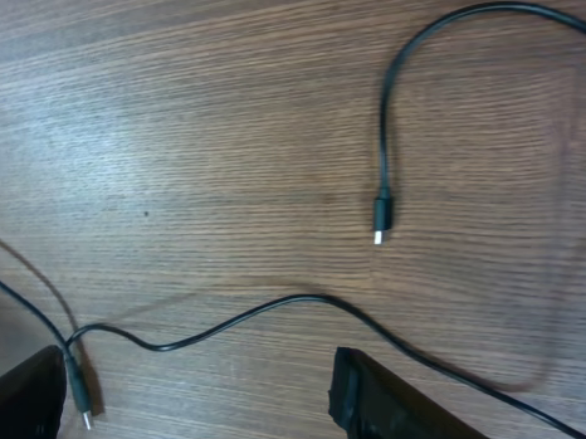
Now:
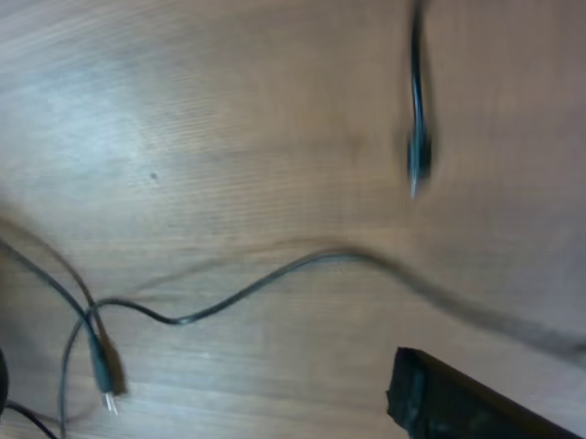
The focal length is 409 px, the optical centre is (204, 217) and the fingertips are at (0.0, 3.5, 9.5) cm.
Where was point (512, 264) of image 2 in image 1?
[457, 315]
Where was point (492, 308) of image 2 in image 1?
[440, 353]
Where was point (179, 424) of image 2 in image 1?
out of view
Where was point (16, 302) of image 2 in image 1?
out of view
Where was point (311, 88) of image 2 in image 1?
[292, 149]
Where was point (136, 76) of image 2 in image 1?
[139, 123]
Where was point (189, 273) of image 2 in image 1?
[172, 305]
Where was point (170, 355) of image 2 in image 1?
[148, 381]
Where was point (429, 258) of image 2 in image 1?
[388, 304]
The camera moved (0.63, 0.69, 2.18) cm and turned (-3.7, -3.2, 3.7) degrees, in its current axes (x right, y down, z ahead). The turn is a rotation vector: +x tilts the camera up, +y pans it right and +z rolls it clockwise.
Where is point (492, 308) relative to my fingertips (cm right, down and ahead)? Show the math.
In image 1: (440, 353)
Lens distortion: small
Corrected for the turn = (440, 353) rotated by (3.7, 3.2, -3.7) degrees = (474, 312)
Parallax in x = 474 − 492 = -18 px
Pixels from centre = 474 − 204 = 270 px
Depth = (focal length × move right − pixels from centre × move ahead) ÷ parallax = (409 × 0.63 − 270 × 2.18) ÷ (-18) = (257.67 − 588.6) ÷ (-18) = -330.93 ÷ (-18) = 18.4 cm
Right of the camera = (x − centre x) × depth ÷ focal length = (492 − 204) × 18.4 ÷ 409 = 13.0 cm
Down from the camera = (y − centre y) × depth ÷ focal length = (308 − 217) × 18.4 ÷ 409 = 4.1 cm
From the fingertips = (right, down, depth) − fingertips = (13.0, 4.1, 18.4) − (0.0, 3.5, 9.5) = (13.0, 0.6, 8.9) cm
Between the fingers? no
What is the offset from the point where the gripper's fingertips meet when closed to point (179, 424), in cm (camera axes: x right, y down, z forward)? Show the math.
In image 1: out of view, so can't triangulate
Depth by eye ≈ 25.7 cm
Right of the camera = (x − centre x) × depth ÷ focal length = (179 − 204) × 25.7 ÷ 409 = -1.6 cm
Down from the camera = (y − centre y) × depth ÷ focal length = (424 − 217) × 25.7 ÷ 409 = 13.0 cm
From the fingertips = (right, down, depth) − fingertips = (-1.6, 13.0, 25.7) − (0.0, 3.5, 9.5) = (-1.6, 9.5, 16.2) cm
Between the fingers? no
